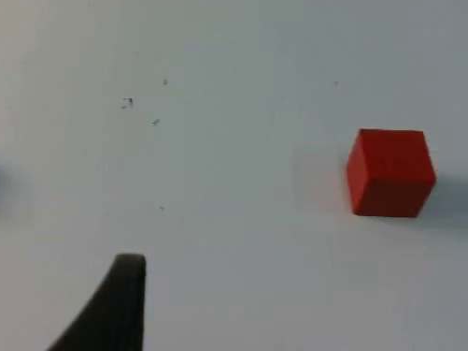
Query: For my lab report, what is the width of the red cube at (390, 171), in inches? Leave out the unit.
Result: 2.8
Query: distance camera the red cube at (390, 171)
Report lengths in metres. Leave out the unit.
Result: 0.417
